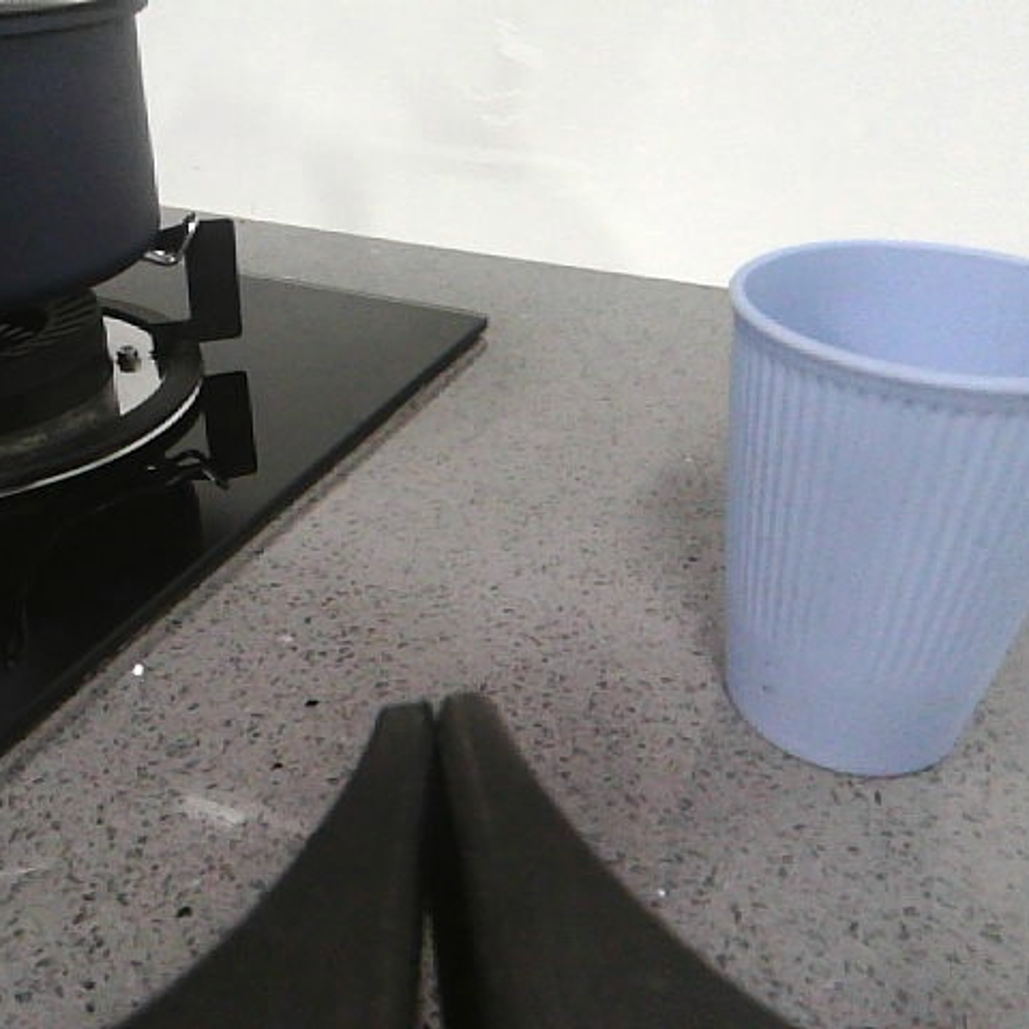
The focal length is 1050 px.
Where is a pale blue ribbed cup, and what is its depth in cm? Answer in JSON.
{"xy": [927, 395], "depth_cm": 18.6}
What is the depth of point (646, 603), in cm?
30.5
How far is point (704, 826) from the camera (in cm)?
23.3
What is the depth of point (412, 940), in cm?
7.1
